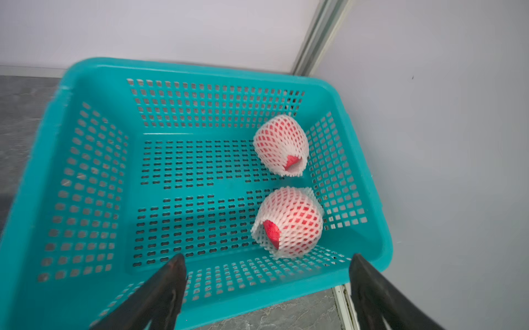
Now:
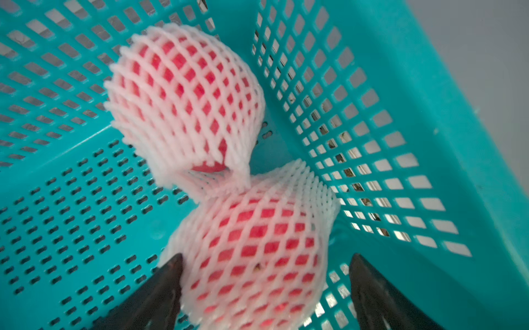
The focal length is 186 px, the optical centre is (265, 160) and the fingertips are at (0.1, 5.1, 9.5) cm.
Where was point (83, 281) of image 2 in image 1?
[181, 194]
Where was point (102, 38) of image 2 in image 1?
[248, 106]
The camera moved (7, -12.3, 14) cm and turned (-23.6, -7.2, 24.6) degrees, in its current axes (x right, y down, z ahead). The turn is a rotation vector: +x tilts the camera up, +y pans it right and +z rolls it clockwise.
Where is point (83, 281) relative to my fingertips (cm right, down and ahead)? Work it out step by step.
Same point in image 1: (181, 194)
Lens distortion: small
With the camera's turn undone = (181, 194) rotated by (23.6, 7.2, -24.6) degrees = (213, 144)
Disparity in y = 144 − 281 = -137 px
Pixels from centre = 144 − 160 = -16 px
Depth = (focal length × move down − pixels from centre × move ahead) / disparity = (186 × (-12.3) − (-16) × 14) / (-137) = (-2287.8 − (-224)) / (-137) = -2063.8 / (-137) = 15.1 cm
Right of the camera ≈ -14.9 cm
Down from the camera ≈ 9.2 cm
From the fingertips = (right, down, depth) − fingertips = (-14.9, 9.2, 15.1) − (0.1, 5.1, 9.5) = (-15.0, 4.1, 5.6) cm
Between the fingers? no
